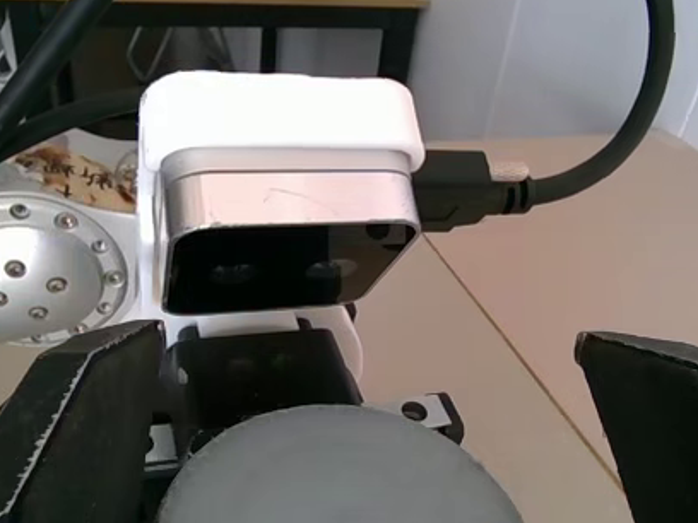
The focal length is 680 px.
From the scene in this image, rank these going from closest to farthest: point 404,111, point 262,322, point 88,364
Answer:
point 88,364 < point 404,111 < point 262,322

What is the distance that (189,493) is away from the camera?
0.088 m

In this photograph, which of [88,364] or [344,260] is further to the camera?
[344,260]

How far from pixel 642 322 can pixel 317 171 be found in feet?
1.539

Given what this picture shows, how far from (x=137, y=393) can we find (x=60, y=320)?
0.137 metres

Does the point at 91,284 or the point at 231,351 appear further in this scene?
the point at 91,284

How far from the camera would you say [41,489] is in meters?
0.060

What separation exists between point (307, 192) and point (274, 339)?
0.056 meters

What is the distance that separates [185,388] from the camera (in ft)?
0.451

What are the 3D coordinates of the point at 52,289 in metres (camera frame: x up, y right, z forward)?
(-0.009, -0.089, 0.199)

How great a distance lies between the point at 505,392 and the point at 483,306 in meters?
0.091

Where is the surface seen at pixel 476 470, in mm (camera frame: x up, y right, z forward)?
(-30, 18, 97)

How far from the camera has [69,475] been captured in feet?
0.213

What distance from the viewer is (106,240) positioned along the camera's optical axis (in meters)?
0.201

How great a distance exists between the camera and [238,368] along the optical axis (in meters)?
0.143

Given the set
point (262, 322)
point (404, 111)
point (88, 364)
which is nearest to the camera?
point (88, 364)

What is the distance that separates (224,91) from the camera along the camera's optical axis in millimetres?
106

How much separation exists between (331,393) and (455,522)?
5.6 centimetres

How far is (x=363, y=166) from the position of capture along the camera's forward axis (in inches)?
4.36

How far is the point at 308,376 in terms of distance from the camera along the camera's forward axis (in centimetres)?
14.4

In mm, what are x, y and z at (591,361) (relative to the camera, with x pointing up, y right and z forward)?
(-15, 36, 101)

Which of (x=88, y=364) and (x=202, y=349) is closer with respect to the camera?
(x=88, y=364)
